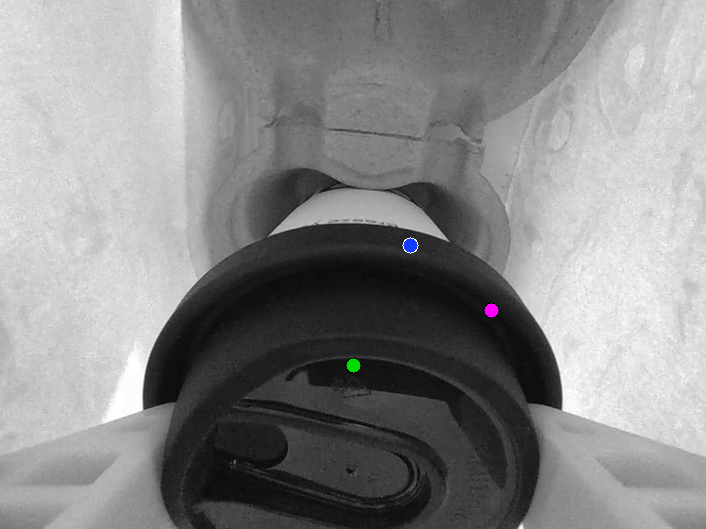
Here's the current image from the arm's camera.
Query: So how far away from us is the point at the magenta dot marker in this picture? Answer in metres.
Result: 0.084
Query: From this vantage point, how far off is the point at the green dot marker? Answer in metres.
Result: 0.072
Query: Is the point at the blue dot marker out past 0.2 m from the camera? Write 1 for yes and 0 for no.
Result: 0
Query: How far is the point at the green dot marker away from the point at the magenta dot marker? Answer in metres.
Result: 0.030
